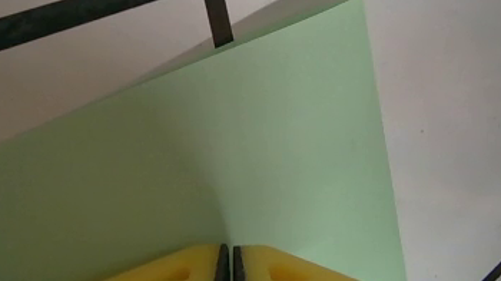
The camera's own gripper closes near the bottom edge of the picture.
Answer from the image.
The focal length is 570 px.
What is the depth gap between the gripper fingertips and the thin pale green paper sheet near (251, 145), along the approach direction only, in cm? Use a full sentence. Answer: Only counting the approach direction, the thin pale green paper sheet near (251, 145) is forward of the fingertip plane by 1.2 centimeters.
